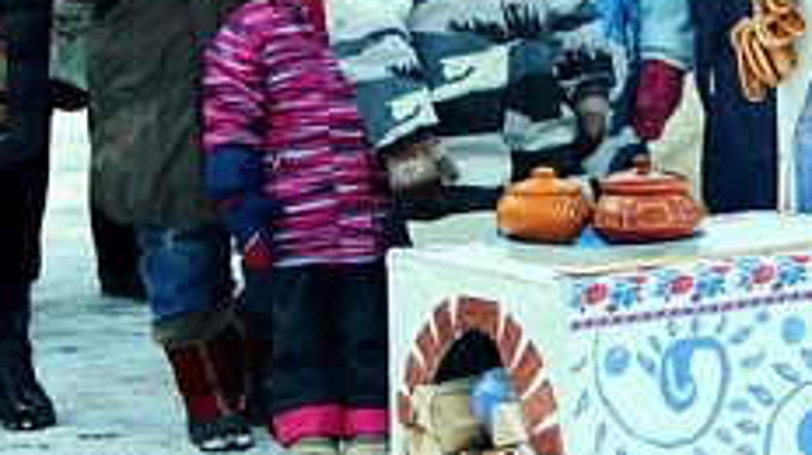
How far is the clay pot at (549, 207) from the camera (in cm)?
1008.5
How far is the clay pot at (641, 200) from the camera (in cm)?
1002.0
